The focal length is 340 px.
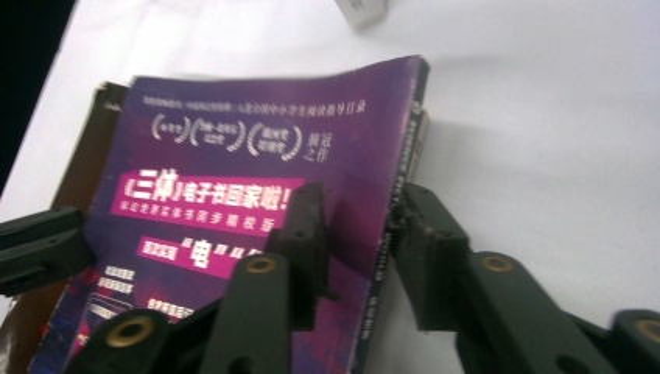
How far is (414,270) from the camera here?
7.9 centimetres

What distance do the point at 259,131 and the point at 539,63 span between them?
4.40 inches

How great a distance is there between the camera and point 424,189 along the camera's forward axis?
93mm

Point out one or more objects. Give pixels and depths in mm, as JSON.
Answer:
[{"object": "purple magazine", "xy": [217, 156], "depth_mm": 164}]

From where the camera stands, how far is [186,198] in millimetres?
168

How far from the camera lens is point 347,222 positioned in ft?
0.32

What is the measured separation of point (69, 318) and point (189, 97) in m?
0.14

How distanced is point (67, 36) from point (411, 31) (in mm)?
397

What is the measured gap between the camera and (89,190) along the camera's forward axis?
0.24 meters

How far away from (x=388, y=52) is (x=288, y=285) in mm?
114

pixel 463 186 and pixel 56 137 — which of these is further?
pixel 56 137

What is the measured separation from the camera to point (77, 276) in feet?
0.64

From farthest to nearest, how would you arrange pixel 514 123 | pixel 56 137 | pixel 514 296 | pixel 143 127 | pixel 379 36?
pixel 56 137
pixel 143 127
pixel 379 36
pixel 514 123
pixel 514 296

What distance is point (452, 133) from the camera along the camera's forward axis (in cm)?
12.1

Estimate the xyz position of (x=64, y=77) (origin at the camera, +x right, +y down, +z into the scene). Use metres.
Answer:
(-0.267, -0.111, 0.339)

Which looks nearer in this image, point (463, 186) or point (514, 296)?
point (514, 296)

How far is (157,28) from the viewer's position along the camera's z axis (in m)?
0.26

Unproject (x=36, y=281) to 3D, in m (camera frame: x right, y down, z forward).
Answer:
(-0.152, 0.049, 0.174)
